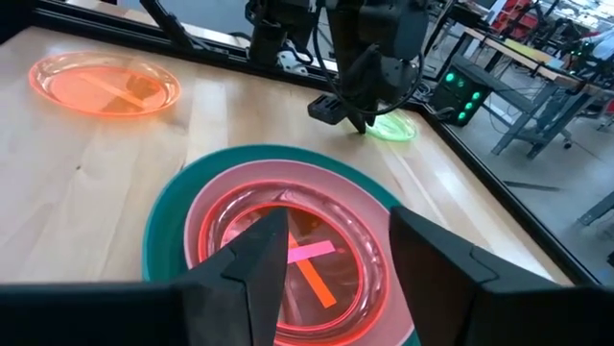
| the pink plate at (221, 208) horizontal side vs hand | Left |
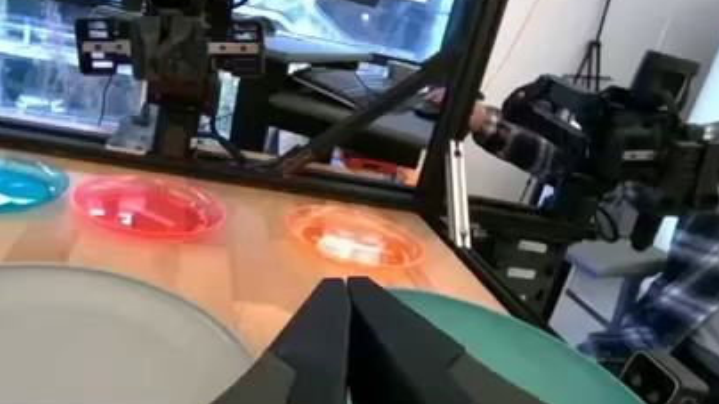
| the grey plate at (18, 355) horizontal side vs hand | Left |
